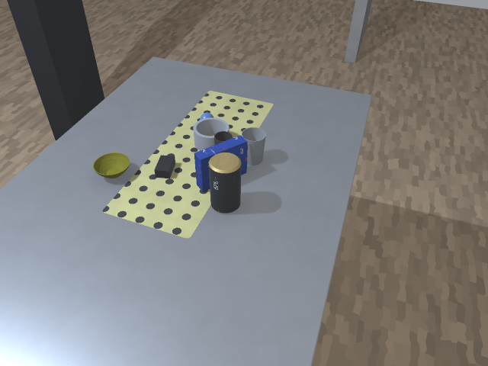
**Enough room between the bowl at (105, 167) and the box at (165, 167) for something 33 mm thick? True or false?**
True.

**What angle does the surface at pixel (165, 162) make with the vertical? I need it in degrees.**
About 90 deg.

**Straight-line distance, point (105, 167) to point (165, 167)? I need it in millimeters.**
About 149 mm.

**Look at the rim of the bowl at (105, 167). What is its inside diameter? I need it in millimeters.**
About 80 mm.

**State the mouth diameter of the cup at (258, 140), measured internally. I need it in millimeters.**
About 56 mm.

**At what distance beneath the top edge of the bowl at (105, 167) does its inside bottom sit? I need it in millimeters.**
About 29 mm.

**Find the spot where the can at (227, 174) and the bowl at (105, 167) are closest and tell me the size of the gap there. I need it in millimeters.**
About 212 mm.

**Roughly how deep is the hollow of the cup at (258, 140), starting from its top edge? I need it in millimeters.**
About 72 mm.

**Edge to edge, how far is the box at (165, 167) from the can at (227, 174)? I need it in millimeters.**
About 125 mm.

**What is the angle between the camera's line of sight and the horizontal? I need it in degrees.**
About 42 deg.

